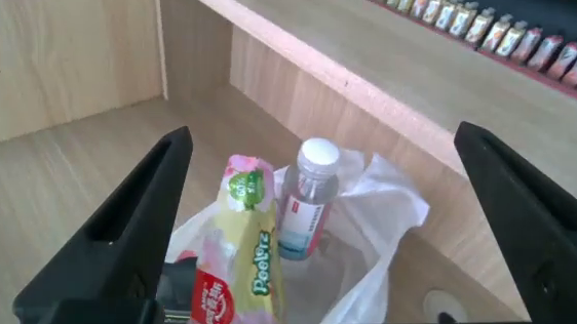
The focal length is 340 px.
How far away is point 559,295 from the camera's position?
73mm

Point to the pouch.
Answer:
(245,237)

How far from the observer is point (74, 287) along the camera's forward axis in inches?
2.53

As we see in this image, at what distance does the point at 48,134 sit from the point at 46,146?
27 millimetres

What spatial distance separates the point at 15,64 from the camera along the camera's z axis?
0.46 meters

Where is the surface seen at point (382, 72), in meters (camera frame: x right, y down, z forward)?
(0.088, -0.084, 0.307)

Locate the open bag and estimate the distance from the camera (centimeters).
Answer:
(389, 215), 35.6 centimeters

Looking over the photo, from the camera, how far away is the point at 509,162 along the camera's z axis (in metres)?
0.10

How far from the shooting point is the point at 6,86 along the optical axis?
0.47 metres

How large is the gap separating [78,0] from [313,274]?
0.49 m

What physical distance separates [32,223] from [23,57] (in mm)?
231

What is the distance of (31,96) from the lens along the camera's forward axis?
499 mm

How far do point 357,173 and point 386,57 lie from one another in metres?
0.12

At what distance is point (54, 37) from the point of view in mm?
470

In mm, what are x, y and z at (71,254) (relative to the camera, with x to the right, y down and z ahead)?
(-45, 19, 70)

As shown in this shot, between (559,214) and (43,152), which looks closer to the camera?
(559,214)

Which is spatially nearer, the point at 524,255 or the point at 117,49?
the point at 524,255

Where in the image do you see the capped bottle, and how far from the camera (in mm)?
(307, 210), 336 mm

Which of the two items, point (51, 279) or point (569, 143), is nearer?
point (51, 279)

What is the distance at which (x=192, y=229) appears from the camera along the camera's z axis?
1.167 feet
